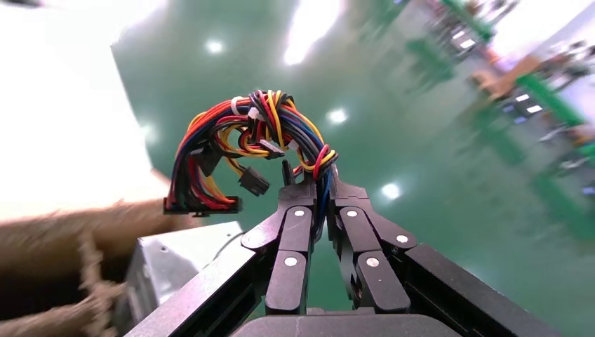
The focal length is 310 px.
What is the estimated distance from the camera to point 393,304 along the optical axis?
75mm

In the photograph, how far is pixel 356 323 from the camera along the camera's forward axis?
66 mm

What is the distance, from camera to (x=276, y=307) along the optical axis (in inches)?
2.96

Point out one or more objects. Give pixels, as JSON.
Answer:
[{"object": "metal case", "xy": [179, 260]}]

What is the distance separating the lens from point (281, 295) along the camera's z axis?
0.258ft

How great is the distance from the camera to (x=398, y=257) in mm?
99
